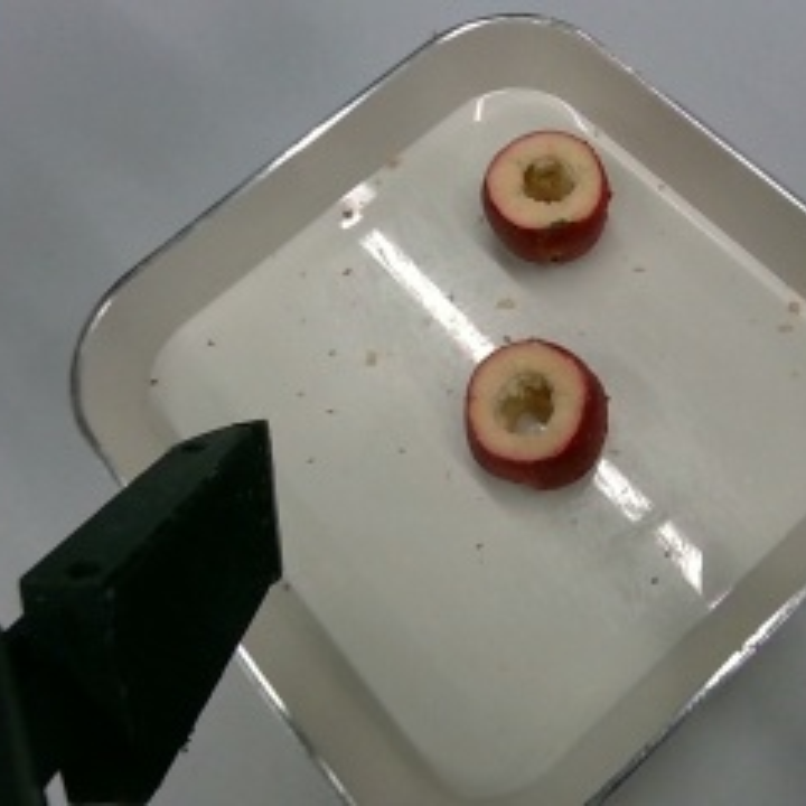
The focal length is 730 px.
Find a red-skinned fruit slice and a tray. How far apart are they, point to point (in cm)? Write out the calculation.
Red-skinned fruit slice: at (535, 411), depth ≈ 15.2 cm
Tray: at (498, 629), depth ≈ 15.2 cm
Gap across the image ≈ 4.6 cm
Depth gap = 15.2 - 15.2 = 0.0 cm
Distance = sqrt(gap across the image^2 + depth gap^2) = sqrt(4.6^2 + 0.0^2) = 4.6 cm
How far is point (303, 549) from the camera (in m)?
0.161
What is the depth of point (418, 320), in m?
0.176
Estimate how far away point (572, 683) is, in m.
0.147
